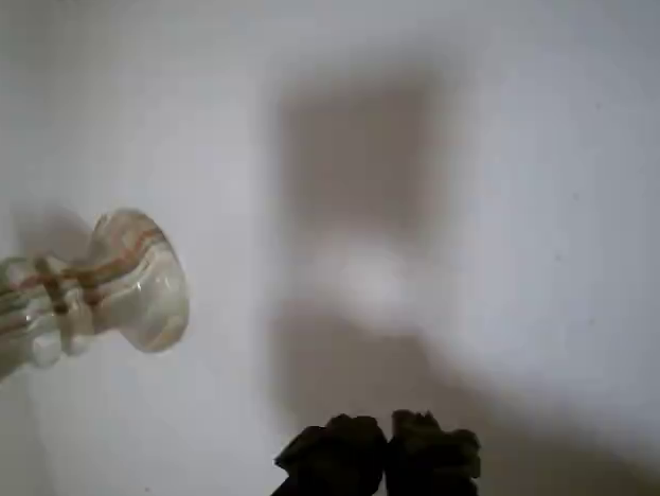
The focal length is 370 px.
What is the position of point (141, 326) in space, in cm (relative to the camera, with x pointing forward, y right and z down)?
(12.5, -6.7, 2.8)

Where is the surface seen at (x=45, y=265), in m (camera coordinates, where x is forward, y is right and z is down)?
(0.110, -0.090, 0.005)

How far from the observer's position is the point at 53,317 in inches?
4.04

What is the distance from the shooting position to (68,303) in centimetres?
10.7

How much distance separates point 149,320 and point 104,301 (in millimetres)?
17

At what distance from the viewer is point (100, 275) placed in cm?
11.7

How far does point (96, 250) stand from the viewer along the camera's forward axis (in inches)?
5.02

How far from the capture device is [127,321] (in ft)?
0.401

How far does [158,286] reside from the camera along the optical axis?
0.125m

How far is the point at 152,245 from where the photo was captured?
0.126 meters

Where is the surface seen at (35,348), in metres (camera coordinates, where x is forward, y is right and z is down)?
(0.100, -0.086, 0.029)

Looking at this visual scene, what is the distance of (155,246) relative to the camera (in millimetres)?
126

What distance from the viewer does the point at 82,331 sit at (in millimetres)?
109
